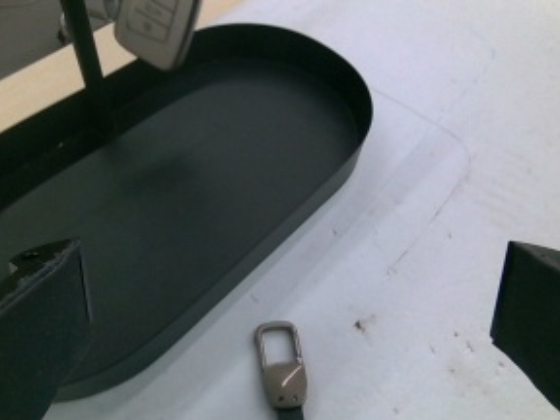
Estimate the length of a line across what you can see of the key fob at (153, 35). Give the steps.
True size ≈ 4.0 cm
Opposite edges: (115, 35), (191, 35)
Size in pixels = 191 − 115 = 76 px
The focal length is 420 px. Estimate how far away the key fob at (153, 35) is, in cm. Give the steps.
Depth = focal length × true size / size in pixels = 420 × 4.0 / 76 = 22.1 cm
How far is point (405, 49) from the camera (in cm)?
35.1
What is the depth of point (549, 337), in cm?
8.0
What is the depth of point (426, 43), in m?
0.358
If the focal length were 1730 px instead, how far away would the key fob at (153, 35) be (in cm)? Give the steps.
Depth = focal length × true size / size in pixels = 1730 × 4.0 / 76 = 91.1 cm
